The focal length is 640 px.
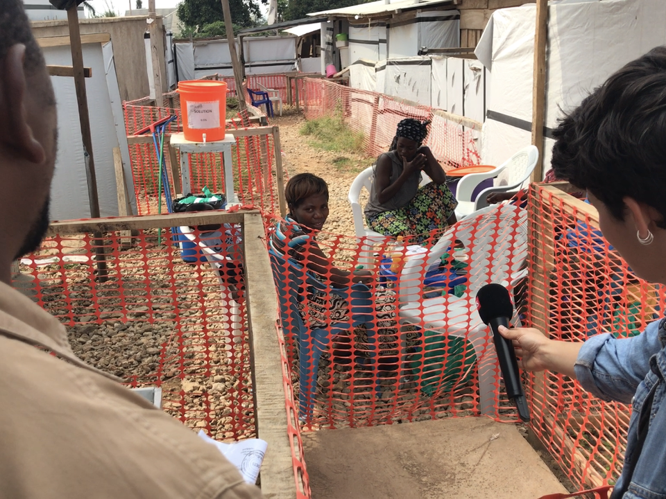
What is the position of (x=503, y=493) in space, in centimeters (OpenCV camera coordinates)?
(86, 124, 333)

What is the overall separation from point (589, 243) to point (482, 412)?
1453 millimetres

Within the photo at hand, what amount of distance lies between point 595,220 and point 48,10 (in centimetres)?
1383

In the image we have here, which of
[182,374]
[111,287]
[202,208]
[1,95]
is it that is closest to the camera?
[1,95]

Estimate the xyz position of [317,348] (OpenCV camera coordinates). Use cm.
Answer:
(-10, 60, 390)

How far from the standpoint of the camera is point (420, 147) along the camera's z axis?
592 centimetres

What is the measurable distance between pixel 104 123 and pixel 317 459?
607 centimetres

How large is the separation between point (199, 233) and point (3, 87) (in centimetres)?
304

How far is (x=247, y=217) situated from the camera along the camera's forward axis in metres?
3.20

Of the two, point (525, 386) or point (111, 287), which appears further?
point (111, 287)

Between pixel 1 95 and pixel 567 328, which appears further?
pixel 567 328

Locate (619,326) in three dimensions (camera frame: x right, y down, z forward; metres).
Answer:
(1.29, 0.35, 2.98)

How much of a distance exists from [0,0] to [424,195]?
527 centimetres

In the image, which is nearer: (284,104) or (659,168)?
(659,168)

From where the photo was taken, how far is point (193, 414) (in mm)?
4271

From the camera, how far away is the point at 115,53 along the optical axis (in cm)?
1390

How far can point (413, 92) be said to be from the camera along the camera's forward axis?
50.6 ft

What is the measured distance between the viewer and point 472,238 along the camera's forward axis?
367 cm

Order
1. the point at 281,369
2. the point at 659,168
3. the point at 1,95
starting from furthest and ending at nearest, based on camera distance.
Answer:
the point at 281,369, the point at 659,168, the point at 1,95

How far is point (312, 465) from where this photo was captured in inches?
137

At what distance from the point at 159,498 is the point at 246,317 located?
9.82 feet

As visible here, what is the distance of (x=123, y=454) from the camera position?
2.18 feet

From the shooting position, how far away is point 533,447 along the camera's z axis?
3727 millimetres
